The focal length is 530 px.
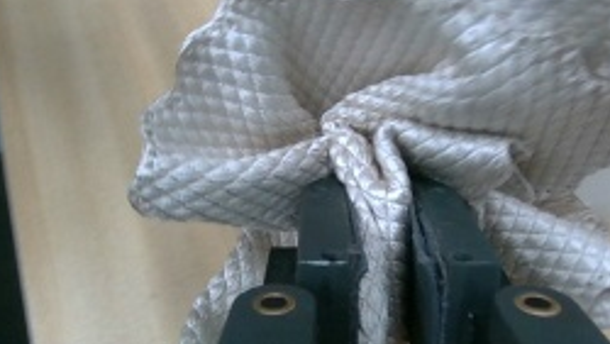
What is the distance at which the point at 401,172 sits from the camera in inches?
3.63

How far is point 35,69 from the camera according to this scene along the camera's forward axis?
22.8cm

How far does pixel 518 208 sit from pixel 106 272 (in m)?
0.13

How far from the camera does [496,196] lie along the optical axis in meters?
0.10

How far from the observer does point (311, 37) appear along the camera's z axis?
0.10m

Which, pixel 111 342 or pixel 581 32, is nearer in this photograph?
pixel 581 32

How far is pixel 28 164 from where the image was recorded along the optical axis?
19.8 cm

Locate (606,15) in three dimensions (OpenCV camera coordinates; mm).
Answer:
(47, -24, 80)

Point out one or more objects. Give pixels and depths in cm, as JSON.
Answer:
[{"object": "bunched cloth", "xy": [398, 113], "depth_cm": 9.6}]

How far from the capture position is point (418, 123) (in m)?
0.10

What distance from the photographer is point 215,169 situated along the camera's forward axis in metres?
0.10

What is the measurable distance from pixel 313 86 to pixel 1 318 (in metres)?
0.20

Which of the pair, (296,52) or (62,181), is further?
(62,181)

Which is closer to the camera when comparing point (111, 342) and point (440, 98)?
point (440, 98)

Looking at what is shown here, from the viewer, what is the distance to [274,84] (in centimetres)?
9.7

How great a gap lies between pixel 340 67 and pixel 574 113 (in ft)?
0.13

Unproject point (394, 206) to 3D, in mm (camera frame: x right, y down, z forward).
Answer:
(15, 6, 89)

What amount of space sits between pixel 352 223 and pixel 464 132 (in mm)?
27
